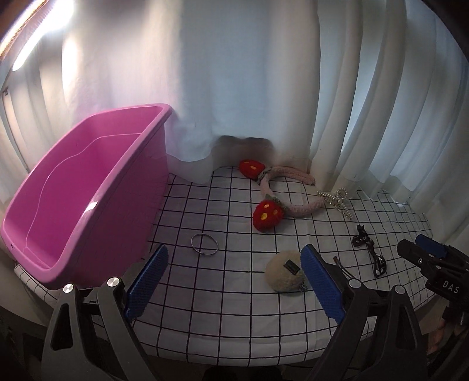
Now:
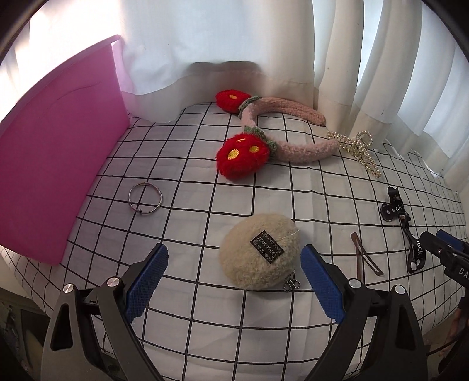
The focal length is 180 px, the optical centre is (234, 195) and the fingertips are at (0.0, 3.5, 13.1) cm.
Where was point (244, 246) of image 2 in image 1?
[280, 268]
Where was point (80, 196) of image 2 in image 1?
[143, 240]
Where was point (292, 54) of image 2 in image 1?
[298, 138]
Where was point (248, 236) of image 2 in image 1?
[282, 263]
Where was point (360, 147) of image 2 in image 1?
[338, 200]
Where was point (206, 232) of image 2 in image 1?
[252, 263]
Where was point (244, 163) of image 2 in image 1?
[271, 222]
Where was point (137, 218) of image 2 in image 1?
[201, 258]
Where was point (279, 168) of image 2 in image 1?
[288, 221]
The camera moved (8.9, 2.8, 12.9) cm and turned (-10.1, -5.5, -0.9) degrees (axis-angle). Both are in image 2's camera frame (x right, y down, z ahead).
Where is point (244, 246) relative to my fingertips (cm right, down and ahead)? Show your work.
In image 1: (280, 268)
Lens distortion: too large to triangulate
Depth ≈ 14.1 cm
Right of the camera = (x - centre x) * depth / focal length = (244 - 234) * 14.1 / 180 = 0.8 cm
Down from the camera = (y - centre y) * depth / focal length = (246 - 195) * 14.1 / 180 = 4.0 cm
From the fingertips = (right, down, depth) - fingertips = (0.8, 4.0, 14.1) - (0.0, 3.5, 13.1) = (0.8, 0.5, 1.0) cm
If I closed now, would that point be between the fingertips? maybe
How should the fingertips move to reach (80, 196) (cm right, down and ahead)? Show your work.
In image 1: (143, 240)
Lens distortion: too large to triangulate
Depth ≈ 19.6 cm
Right of the camera ≈ -23.1 cm
Down from the camera ≈ 0.0 cm
From the fingertips = (right, down, depth) - fingertips = (-23.1, 0.0, 19.6) - (0.0, 3.5, 13.1) = (-23.1, -3.5, 6.5) cm
If I closed now, would that point be between the fingertips? no
